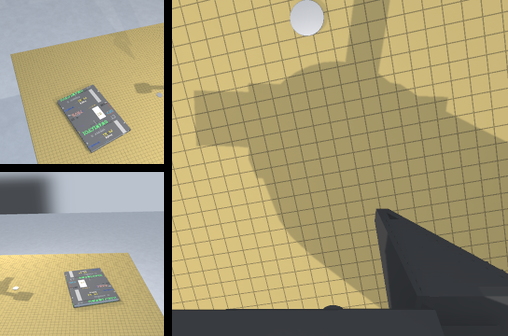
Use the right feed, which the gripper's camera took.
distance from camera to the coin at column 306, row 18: 24.0 centimeters
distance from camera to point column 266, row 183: 26.6 centimeters
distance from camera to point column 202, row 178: 26.5 centimeters
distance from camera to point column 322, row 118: 25.6 centimeters
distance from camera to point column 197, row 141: 25.9 centimeters
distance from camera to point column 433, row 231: 27.4 centimeters
